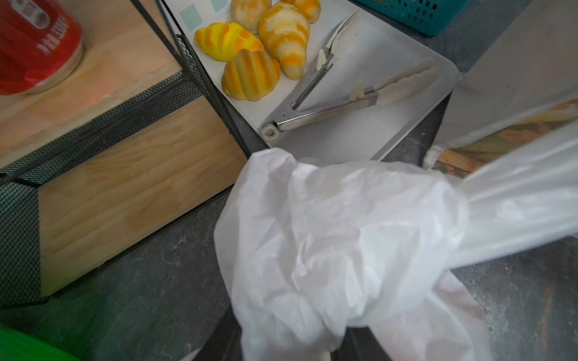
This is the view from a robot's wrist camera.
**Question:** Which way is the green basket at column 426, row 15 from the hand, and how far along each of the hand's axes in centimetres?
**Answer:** 20.2 centimeters to the right, 15.0 centimeters up and 30.0 centimeters forward

